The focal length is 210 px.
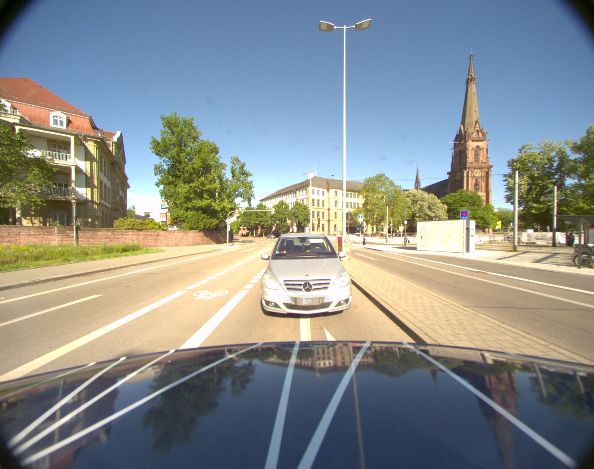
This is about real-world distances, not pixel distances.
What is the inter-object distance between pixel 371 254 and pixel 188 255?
15.1m

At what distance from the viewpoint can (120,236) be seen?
22613mm

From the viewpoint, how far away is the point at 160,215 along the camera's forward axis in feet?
255

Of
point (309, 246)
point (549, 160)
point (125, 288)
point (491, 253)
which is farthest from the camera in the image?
point (549, 160)

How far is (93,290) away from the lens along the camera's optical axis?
273 inches

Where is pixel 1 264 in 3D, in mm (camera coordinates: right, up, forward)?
(-14139, -1308, 9958)

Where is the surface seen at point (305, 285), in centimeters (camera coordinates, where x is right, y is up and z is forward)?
(12, -84, 360)

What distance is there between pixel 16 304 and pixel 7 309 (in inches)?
15.9

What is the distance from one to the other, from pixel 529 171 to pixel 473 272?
173 feet

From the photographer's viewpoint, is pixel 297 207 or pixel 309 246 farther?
pixel 297 207

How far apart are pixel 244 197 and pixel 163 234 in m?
14.2

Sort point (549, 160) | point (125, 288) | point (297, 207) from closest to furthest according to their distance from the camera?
point (125, 288) → point (549, 160) → point (297, 207)

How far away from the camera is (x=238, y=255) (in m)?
17.7

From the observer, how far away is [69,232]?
1985 centimetres

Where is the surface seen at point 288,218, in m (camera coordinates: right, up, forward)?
(-3.28, 6.12, 71.00)

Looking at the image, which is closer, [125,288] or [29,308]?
[29,308]

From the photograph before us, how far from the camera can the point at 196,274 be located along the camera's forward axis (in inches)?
372

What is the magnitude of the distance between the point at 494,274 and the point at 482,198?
92.8 m

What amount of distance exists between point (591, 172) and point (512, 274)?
53186 millimetres

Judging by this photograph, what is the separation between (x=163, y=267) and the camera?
11669mm

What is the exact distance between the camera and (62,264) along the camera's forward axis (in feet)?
36.2

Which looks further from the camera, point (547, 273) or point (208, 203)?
point (208, 203)

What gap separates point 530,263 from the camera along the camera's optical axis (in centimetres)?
1245
